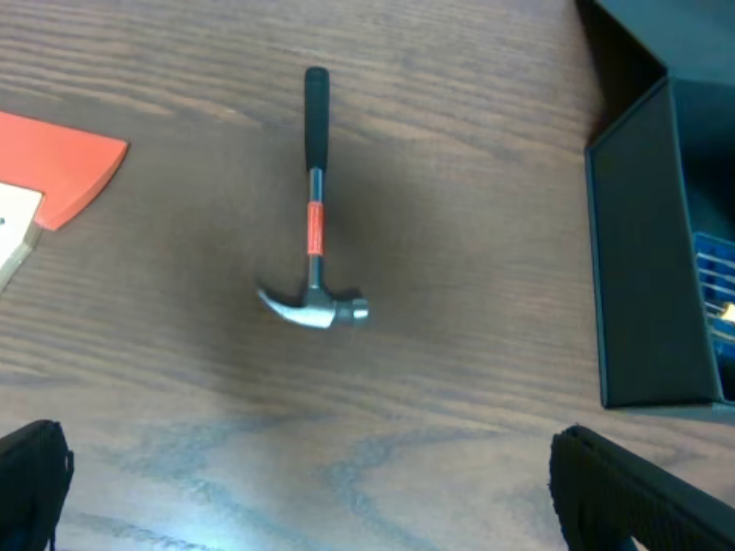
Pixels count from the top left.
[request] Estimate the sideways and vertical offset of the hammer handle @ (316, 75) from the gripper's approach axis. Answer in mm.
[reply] 3 mm to the right, 45 mm up
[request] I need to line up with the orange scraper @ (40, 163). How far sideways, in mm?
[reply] 170 mm to the left
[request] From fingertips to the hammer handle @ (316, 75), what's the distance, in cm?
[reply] around 30.5 cm
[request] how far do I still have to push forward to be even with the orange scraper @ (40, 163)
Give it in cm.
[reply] around 23.8 cm
